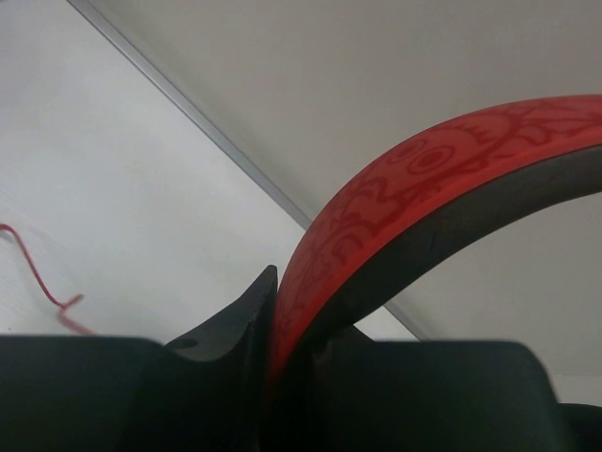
The spot at <242, 114> — depth? Tell me briefly.

About 58 cm.

Under 64 cm from the camera, the spot at <310, 34>? Answer yes or no.

Yes.

Along the viewing direction, how far away is the spot at <173, 221>? Answer in a sentence.

That's 51 cm.

how far is the spot at <310, 34> from the spot at <242, 114> in real life
Tell me briefly.

Around 18 cm.

Estimate the distance from the camera to the spot at <397, 352>. Answer in a sentence.

I'd say 3 cm.

i need the depth for the spot at <539, 263>
Answer in a sentence.

The spot at <539, 263> sits about 58 cm away.

Which sits closer to the camera, the spot at <585, 42> or the spot at <40, 96>, in this frame? Tell me briefly.

the spot at <585, 42>

